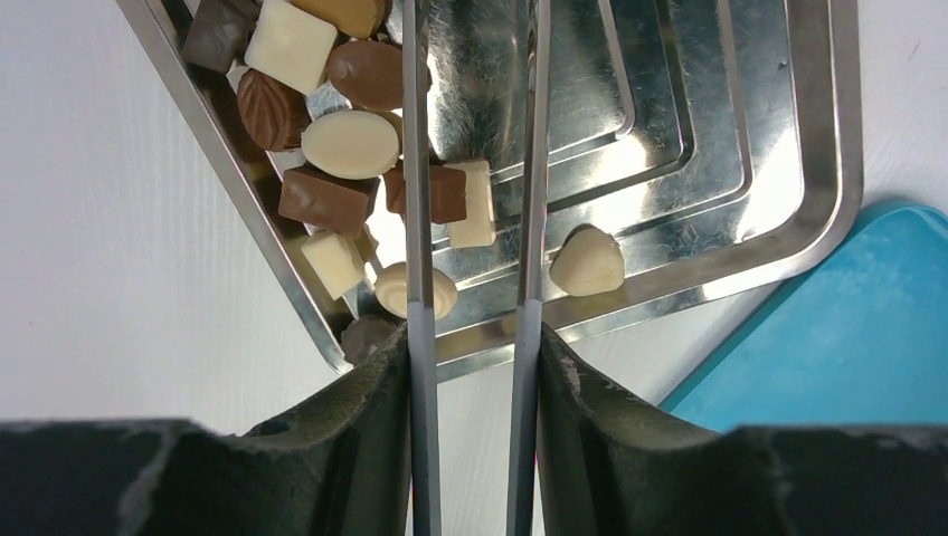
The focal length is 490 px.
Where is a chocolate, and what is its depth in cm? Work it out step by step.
Position in the image: (326, 201)
Edges: (282, 194), (372, 210)
Span in pixels = √((372 - 282)² + (210 - 194)²) = 91 px
True span ≈ 3.8 cm
Distance = focal length × true span / span in pixels = 490 × 3.8 / 91 = 20.5 cm
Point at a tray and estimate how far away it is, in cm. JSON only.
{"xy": [705, 123], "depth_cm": 20.4}
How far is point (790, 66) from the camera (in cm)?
19.5
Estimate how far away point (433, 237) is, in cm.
22.5
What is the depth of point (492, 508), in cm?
29.8
